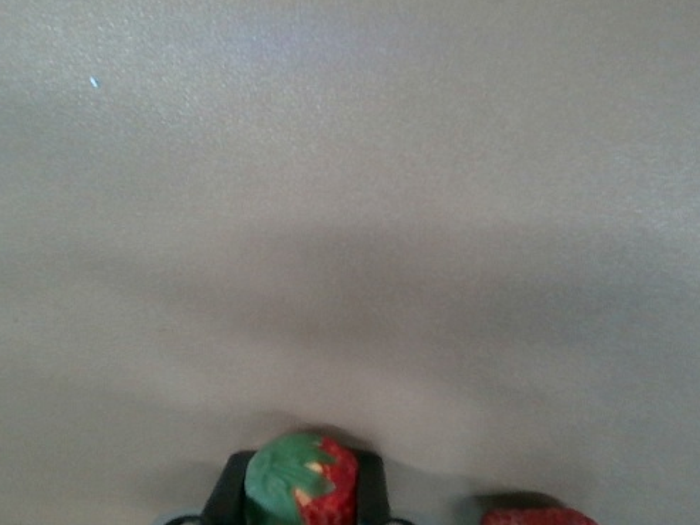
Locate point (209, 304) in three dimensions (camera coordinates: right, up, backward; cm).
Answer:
(-3.8, -1.1, -14.6)

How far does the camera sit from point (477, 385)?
0.15 meters

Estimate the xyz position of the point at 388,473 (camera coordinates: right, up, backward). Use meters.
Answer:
(0.011, -0.059, -0.152)

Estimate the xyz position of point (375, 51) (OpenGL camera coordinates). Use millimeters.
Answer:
(6, 51, -135)

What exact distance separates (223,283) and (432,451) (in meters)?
0.07

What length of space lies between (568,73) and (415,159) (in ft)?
0.14

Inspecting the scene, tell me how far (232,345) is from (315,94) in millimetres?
69

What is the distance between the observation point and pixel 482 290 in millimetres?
143

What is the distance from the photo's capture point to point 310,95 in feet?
0.45

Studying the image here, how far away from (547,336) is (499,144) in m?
0.05

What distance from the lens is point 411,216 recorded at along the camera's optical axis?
0.463 feet

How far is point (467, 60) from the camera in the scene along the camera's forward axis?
0.14 metres

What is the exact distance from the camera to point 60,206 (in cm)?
14.3

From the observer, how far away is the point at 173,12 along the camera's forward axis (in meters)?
0.14

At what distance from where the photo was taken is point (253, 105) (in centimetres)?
13.8

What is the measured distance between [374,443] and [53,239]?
103 millimetres

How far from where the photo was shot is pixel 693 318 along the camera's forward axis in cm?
14.3

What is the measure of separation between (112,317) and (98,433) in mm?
35
